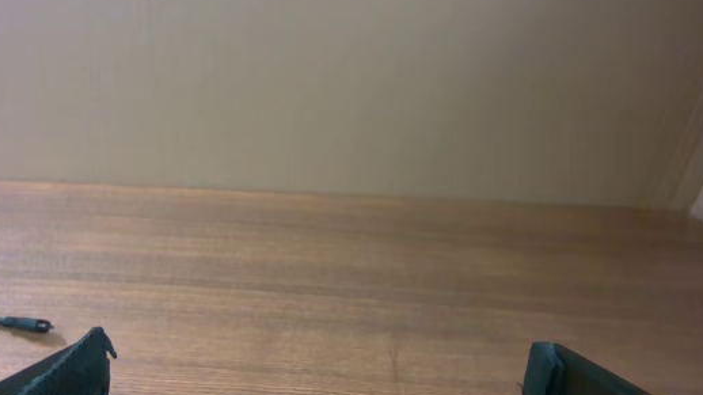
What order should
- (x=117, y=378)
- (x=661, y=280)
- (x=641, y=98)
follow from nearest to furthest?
(x=117, y=378), (x=661, y=280), (x=641, y=98)

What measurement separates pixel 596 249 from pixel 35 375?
0.587 m

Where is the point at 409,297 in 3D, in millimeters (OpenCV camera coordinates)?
(54, 96, 425)

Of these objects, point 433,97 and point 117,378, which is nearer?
point 117,378

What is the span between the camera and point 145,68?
54.6cm

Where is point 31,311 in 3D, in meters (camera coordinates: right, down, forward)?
(-0.278, 0.099, 0.362)

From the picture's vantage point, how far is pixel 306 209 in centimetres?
58.1

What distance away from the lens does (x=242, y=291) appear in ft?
1.353

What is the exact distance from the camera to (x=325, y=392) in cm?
31.4

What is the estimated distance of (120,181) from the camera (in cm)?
60.9

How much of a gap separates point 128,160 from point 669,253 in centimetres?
70.5

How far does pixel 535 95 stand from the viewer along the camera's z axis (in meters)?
0.589

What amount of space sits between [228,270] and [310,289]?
88mm

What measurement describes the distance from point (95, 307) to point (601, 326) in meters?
0.454

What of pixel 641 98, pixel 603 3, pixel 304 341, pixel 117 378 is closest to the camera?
pixel 117 378

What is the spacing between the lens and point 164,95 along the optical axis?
22.12 inches

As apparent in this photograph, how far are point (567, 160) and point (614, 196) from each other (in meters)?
0.096

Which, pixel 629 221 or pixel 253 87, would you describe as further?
pixel 629 221

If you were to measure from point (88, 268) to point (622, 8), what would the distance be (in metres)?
0.673

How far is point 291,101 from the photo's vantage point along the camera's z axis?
1.886ft

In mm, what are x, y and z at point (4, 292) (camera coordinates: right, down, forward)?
(-319, 87, 381)

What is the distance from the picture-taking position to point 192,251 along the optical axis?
0.467m

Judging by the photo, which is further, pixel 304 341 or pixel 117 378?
pixel 304 341
